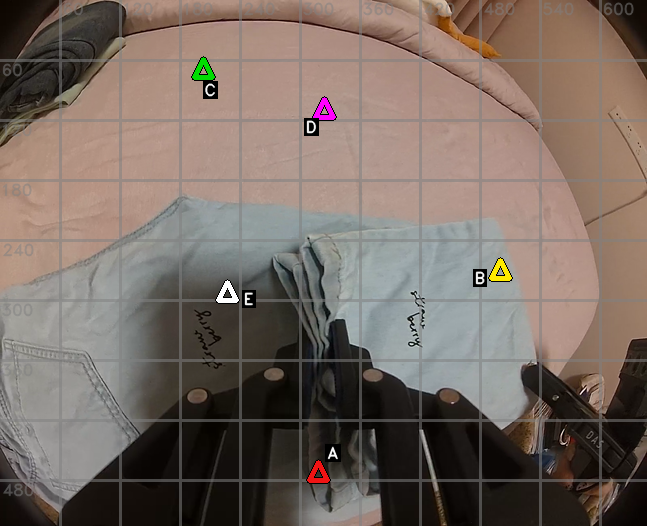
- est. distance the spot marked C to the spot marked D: 15.8 centimeters.
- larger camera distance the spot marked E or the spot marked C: The spot marked C.
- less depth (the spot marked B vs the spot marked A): The spot marked A.
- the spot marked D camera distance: 21.0 centimeters.
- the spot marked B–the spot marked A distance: 20.2 centimeters.
